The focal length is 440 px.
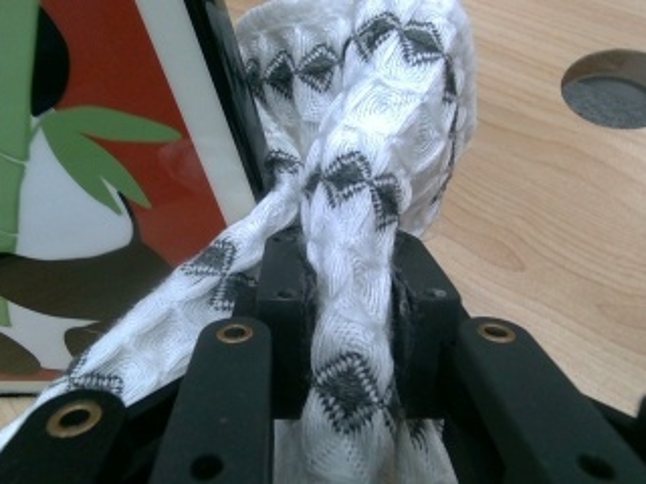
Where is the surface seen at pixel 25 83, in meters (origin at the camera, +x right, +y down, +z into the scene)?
(-0.065, -0.035, 0.092)

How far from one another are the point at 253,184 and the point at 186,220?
1.02 inches

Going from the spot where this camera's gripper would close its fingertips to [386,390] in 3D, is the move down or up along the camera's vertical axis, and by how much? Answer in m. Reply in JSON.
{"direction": "down", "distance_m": 0.019}

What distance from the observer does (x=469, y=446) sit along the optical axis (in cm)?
7.0

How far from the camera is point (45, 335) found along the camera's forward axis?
0.162 m

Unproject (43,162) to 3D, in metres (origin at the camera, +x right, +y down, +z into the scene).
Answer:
(-0.071, -0.020, 0.107)

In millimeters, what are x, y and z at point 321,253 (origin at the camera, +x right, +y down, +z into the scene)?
(0, 2, 84)

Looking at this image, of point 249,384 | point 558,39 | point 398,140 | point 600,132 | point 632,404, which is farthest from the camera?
point 558,39

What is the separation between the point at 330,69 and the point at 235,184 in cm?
3.7

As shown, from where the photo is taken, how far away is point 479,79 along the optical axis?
0.231 m

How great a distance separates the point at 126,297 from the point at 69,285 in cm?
1.8

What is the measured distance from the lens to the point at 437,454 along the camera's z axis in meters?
0.082

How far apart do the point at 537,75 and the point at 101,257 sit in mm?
218

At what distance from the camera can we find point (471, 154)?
212 mm

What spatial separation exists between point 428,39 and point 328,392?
0.073 meters

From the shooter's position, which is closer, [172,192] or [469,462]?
[469,462]

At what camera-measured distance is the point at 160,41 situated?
0.086 metres

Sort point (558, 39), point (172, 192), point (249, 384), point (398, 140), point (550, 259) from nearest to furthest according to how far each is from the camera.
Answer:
point (249, 384)
point (398, 140)
point (172, 192)
point (550, 259)
point (558, 39)

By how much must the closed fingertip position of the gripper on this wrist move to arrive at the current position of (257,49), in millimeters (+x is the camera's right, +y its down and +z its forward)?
(-21, -58, 4)

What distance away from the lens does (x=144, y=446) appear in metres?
0.063

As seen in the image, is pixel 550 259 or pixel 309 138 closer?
pixel 309 138

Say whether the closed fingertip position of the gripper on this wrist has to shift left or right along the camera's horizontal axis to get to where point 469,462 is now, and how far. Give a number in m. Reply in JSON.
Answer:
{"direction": "right", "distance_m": 0.019}

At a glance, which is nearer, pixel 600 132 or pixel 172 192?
pixel 172 192

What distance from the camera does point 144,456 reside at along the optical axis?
61 mm

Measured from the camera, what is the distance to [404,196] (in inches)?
3.55

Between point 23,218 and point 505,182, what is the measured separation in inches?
7.38

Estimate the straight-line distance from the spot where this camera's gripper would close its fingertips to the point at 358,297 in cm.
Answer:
3.3
